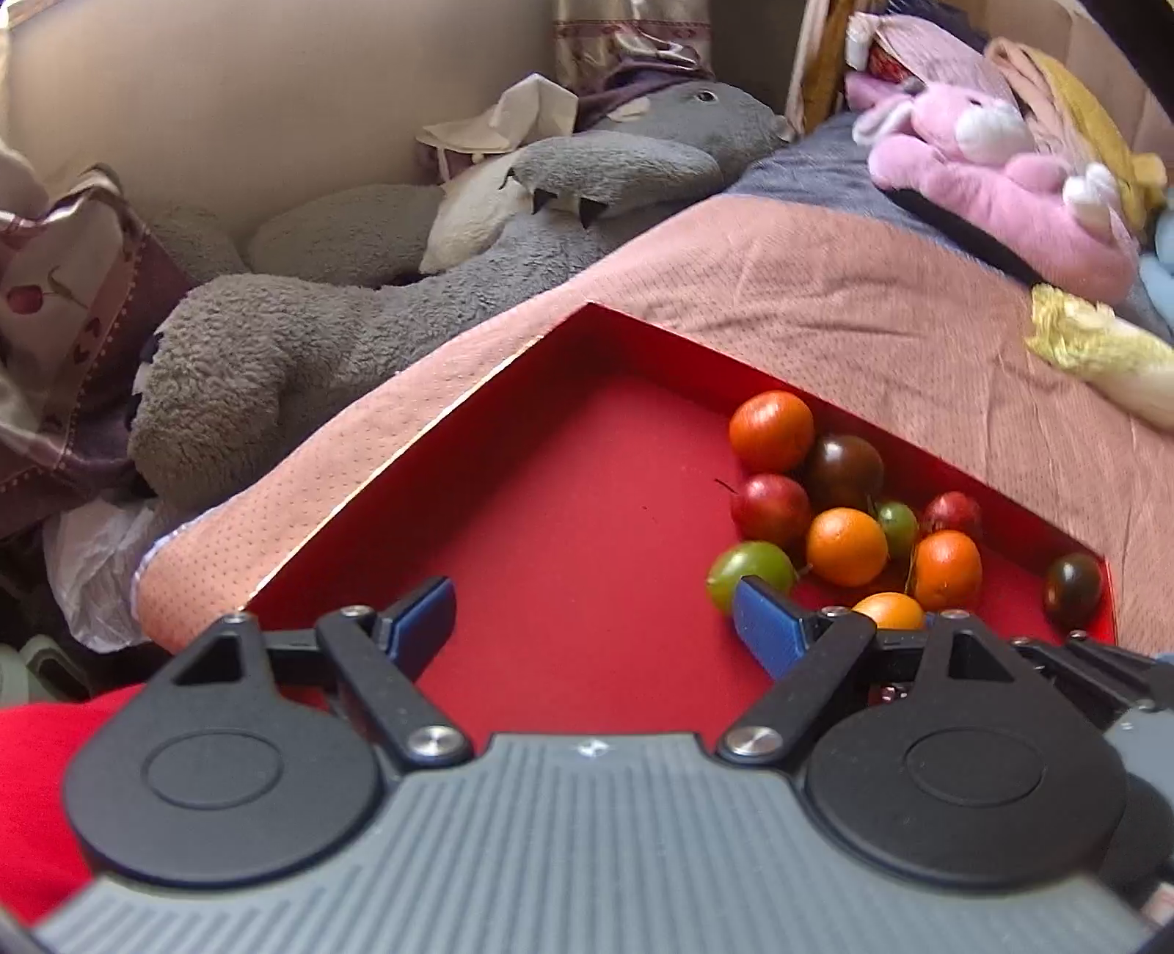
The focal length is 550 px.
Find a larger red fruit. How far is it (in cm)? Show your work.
Location: (772, 428)
Opposite edges: (728, 431), (814, 431)
Size in pixels = 814 - 728 = 86 px
True size ≈ 3.9 cm
Distance from the camera = focal length * true size / size in pixels = 550 * 3.9 / 86 = 24.9 cm
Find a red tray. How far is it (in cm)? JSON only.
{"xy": [569, 494], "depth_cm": 23.5}
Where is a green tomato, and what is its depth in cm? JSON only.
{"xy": [756, 558], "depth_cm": 19.1}
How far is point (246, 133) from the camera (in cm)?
71.3
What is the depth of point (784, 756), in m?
0.056
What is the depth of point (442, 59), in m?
0.958
